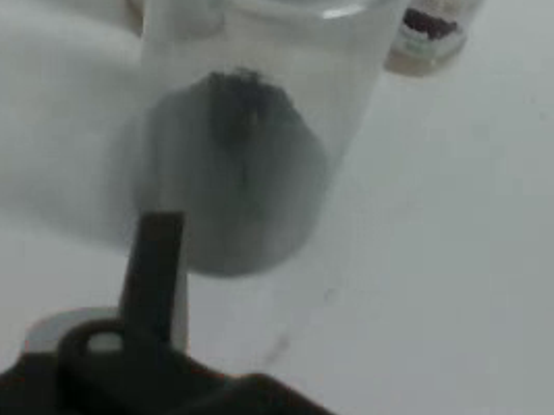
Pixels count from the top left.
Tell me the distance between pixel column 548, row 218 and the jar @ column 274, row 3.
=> 20.2 centimeters
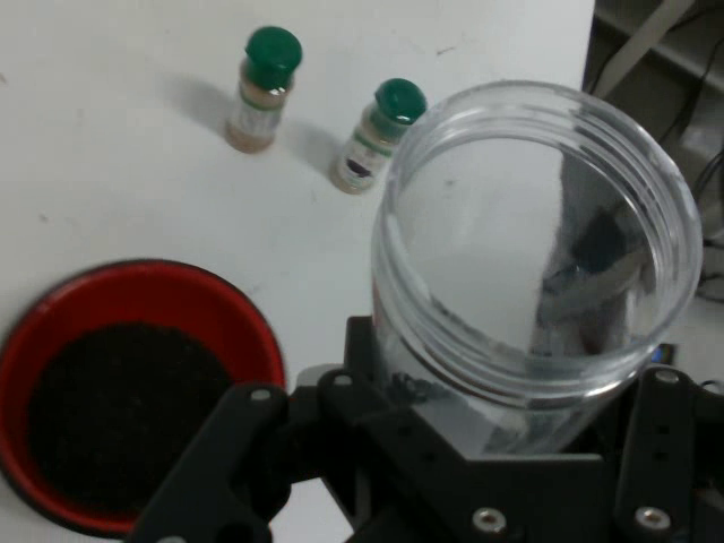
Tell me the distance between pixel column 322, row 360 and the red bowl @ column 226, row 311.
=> 9.0 centimeters
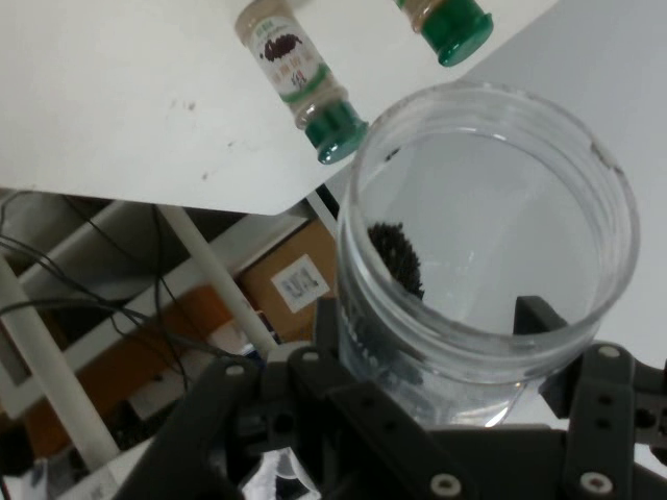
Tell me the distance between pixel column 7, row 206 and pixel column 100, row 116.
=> 114.4 centimeters
